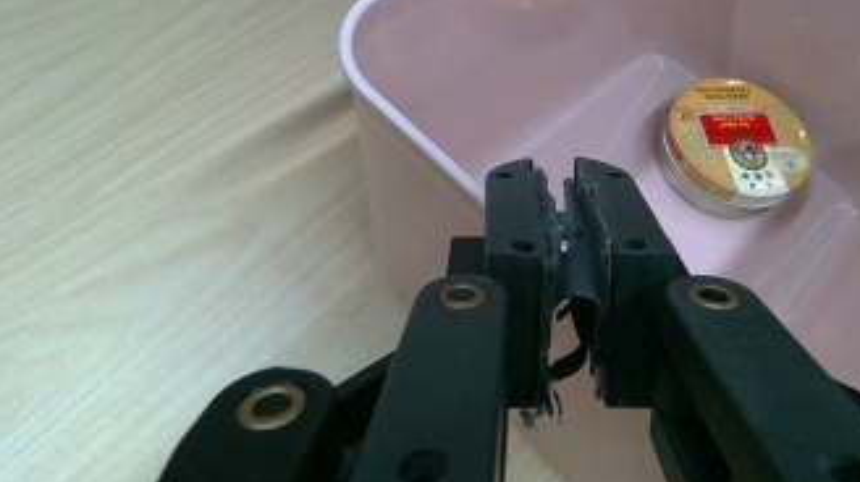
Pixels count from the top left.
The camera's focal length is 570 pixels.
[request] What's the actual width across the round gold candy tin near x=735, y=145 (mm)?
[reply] 67
